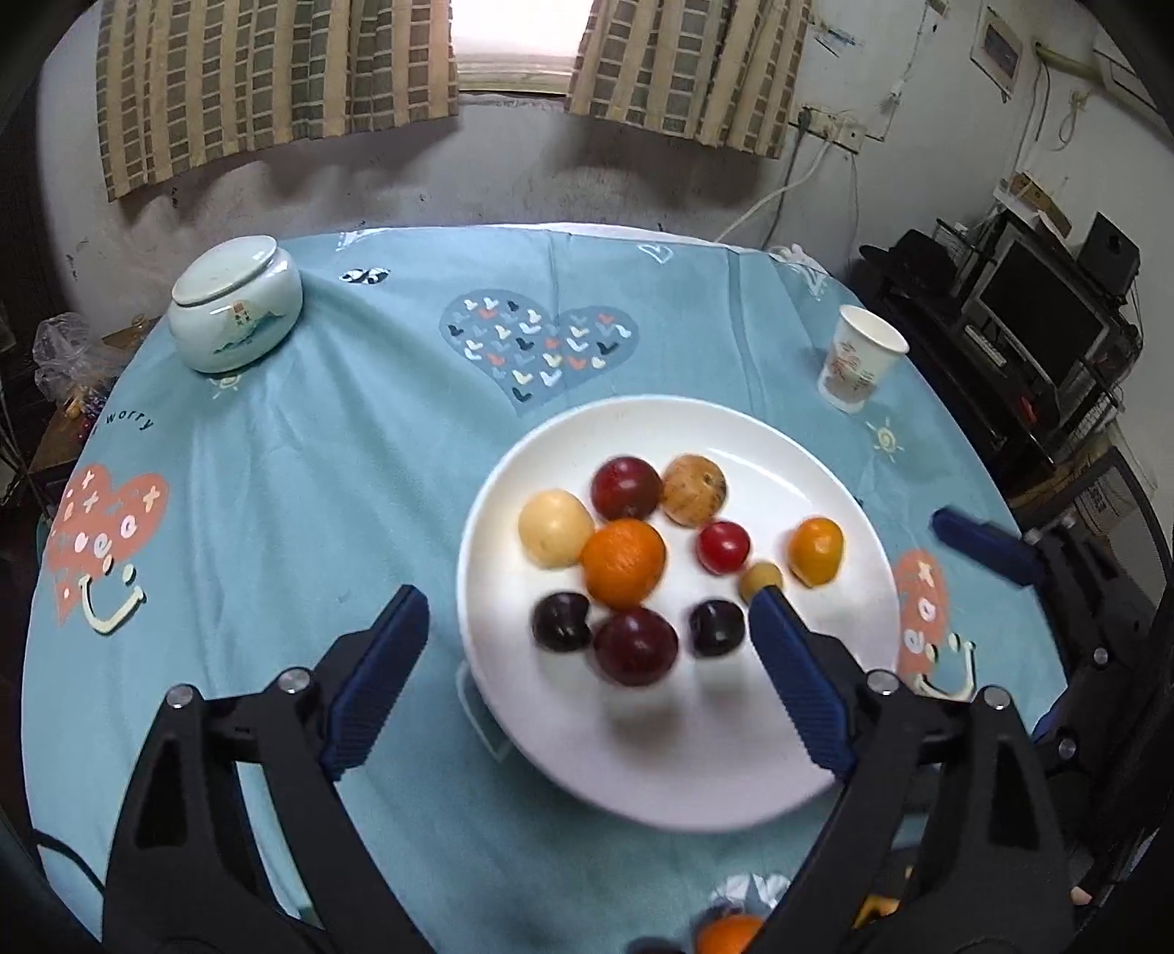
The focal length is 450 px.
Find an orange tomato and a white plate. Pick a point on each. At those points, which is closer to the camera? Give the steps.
Orange tomato: pixel (625, 555), depth: about 20.7 cm
White plate: pixel (703, 750), depth: about 18.5 cm
Compare the depths: 18.5 < 20.7
Closer to the camera: white plate
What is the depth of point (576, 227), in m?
0.504
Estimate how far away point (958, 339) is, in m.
0.750
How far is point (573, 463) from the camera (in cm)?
26.8
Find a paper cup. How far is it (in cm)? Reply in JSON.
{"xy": [866, 346], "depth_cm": 32.1}
